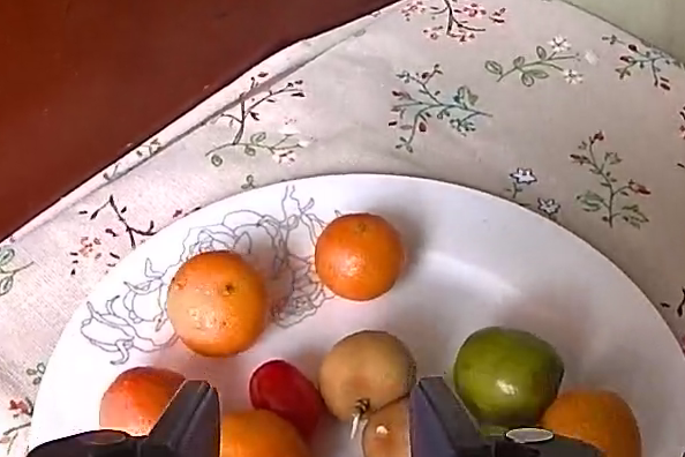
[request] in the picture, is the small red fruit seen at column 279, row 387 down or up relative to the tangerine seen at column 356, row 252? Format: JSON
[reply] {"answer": "down"}
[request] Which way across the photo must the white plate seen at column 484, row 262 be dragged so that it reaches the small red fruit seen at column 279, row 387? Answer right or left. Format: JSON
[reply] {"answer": "left"}
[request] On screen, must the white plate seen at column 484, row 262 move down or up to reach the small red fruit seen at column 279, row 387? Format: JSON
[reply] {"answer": "down"}
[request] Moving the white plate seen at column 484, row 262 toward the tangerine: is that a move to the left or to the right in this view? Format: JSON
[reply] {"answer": "left"}
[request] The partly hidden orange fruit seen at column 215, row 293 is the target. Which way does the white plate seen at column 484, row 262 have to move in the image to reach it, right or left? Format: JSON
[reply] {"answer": "left"}
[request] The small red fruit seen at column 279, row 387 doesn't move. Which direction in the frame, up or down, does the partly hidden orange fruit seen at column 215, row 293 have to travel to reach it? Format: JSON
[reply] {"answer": "down"}
